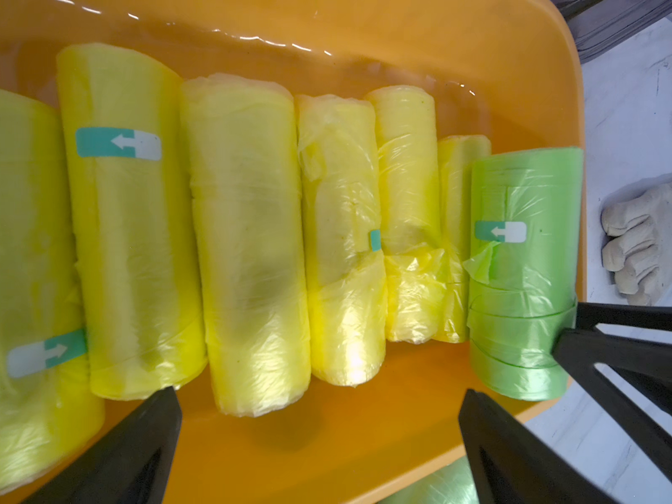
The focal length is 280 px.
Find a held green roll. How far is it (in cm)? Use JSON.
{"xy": [523, 270], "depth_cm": 14.9}
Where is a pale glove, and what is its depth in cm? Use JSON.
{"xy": [649, 240], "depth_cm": 35.8}
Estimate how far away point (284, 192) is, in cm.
12.2
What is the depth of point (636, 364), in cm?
13.3
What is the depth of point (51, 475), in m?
0.113
